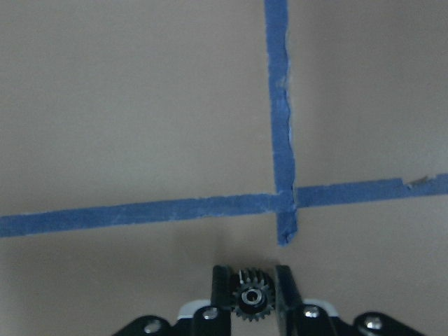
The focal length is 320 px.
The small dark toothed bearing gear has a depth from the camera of 6 inches.
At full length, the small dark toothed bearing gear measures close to 1 inch.
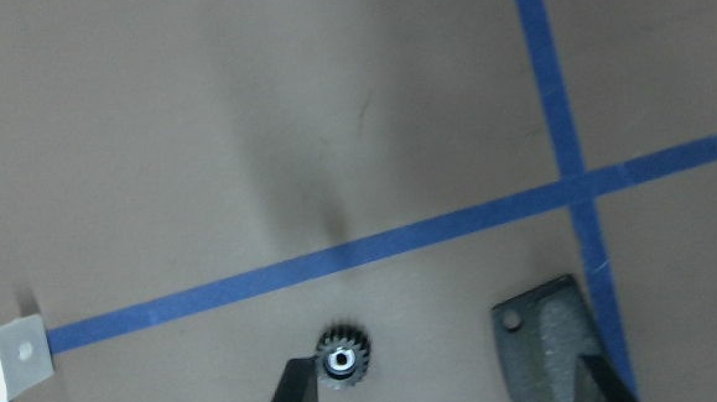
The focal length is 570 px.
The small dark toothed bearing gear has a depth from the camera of 9 inches.
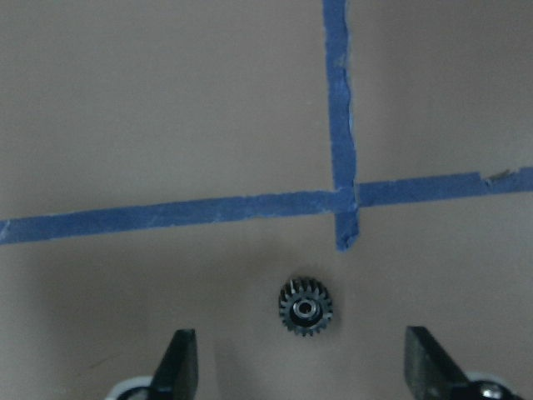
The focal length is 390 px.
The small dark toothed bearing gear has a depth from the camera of 6 inches.
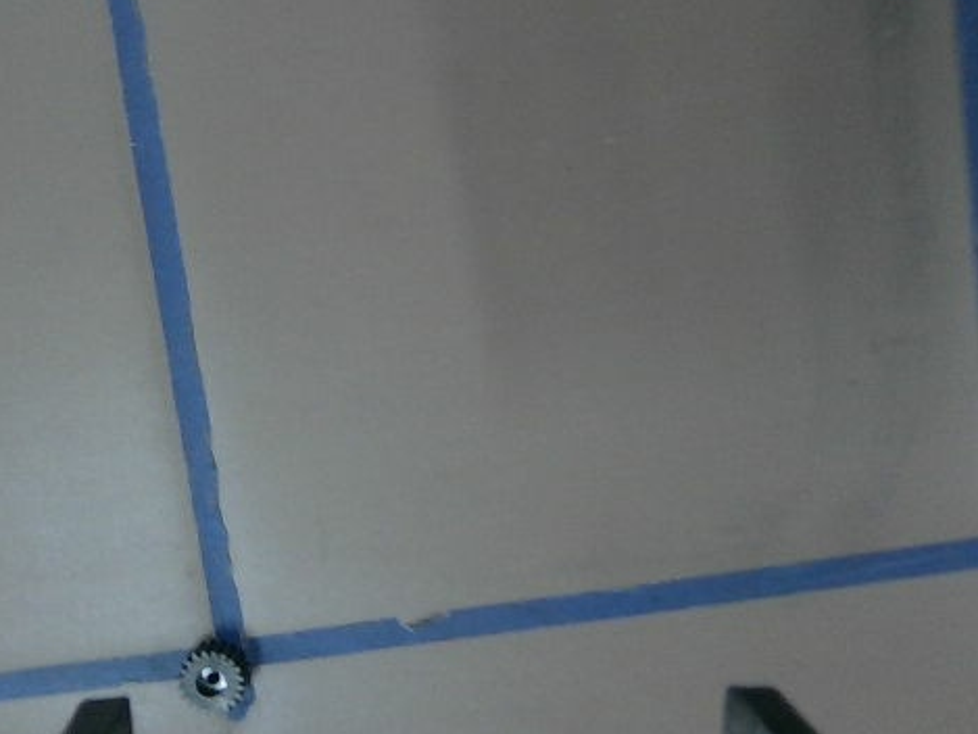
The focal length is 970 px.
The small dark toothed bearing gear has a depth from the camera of 12 inches.
